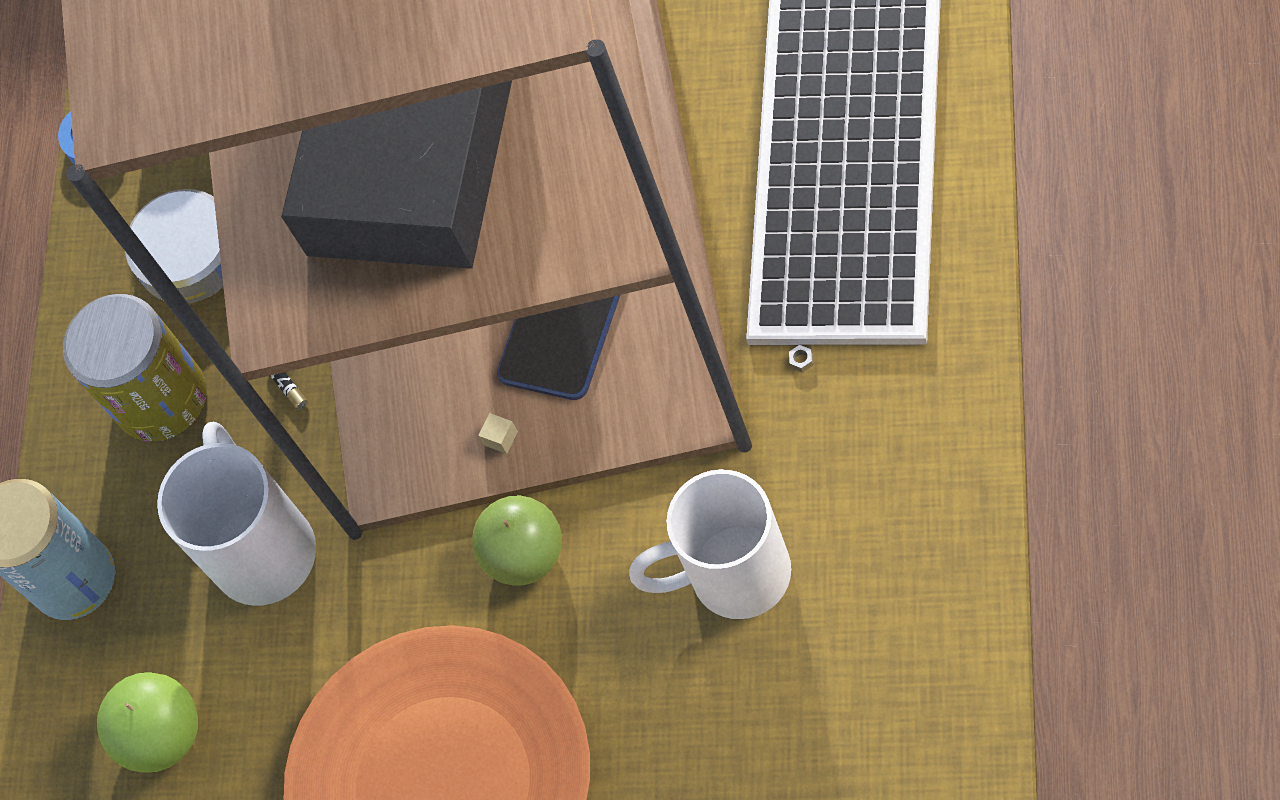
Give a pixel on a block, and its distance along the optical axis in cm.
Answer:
[498,433], 193.8 cm

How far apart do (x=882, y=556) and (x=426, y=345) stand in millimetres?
379

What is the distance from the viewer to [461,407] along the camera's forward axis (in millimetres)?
1973

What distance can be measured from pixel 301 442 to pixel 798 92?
1.491 feet

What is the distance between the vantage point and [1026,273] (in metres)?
2.982

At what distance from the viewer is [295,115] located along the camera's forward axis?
4.760 feet

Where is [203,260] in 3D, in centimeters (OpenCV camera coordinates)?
(-33.0, -10.5, 203.5)

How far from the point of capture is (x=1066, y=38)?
121.67 inches

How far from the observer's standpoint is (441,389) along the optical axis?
1982mm

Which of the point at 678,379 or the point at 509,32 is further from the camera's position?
the point at 678,379

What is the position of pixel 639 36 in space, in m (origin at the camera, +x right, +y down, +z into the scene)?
(0.000, -0.280, 2.073)

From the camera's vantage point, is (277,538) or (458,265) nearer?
(458,265)

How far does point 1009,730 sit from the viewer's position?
1815 millimetres

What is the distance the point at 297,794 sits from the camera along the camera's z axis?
1867 mm

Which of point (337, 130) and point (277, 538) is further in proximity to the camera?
point (277, 538)

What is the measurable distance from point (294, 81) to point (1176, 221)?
170.3cm

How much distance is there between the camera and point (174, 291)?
5.223ft

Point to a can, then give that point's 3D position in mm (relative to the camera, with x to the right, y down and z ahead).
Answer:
(134, 367), at (-360, -23, 1922)

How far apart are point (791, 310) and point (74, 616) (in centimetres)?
56.7
